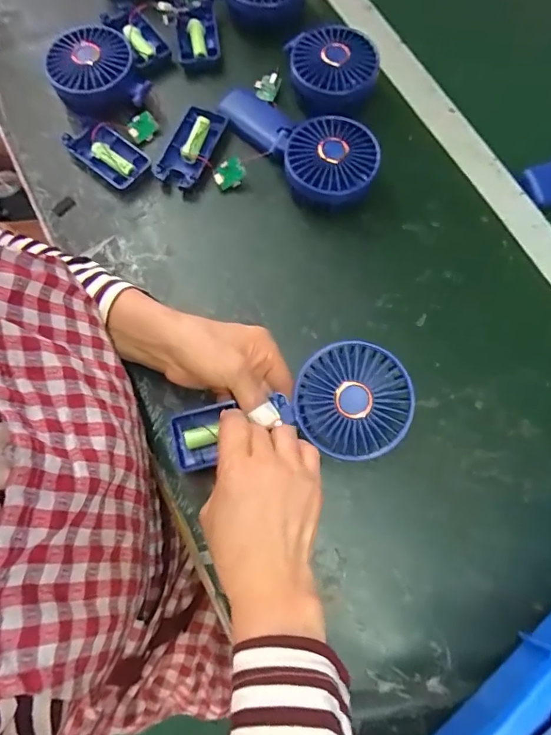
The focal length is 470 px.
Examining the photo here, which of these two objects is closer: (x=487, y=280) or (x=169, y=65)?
(x=487, y=280)

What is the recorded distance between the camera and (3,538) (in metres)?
0.204

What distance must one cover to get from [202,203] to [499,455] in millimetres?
367

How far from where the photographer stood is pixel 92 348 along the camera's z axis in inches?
12.61

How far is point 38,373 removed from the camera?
272 millimetres

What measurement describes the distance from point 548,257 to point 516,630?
0.329 meters

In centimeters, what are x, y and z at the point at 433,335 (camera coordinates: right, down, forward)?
(14.6, -2.9, 43.3)

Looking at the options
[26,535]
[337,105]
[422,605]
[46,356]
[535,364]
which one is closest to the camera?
[26,535]

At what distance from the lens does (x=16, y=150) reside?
1.579ft

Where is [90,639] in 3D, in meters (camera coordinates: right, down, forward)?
(-0.095, 0.140, 0.242)

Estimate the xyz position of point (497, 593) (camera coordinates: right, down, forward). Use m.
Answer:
(0.174, 0.177, 0.368)

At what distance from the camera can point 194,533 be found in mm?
384

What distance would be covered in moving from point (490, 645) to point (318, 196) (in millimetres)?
400

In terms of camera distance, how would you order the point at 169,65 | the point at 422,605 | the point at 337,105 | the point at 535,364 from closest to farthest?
the point at 422,605
the point at 535,364
the point at 337,105
the point at 169,65

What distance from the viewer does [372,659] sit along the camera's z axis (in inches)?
13.93

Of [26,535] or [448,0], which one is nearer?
[26,535]

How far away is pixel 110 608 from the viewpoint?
261 mm

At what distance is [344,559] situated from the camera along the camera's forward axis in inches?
14.86

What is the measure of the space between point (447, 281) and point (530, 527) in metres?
0.226

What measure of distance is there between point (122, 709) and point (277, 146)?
518 mm

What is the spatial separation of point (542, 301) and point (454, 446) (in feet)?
0.544

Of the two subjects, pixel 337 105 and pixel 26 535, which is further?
pixel 337 105

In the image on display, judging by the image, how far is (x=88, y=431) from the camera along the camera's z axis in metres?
0.274
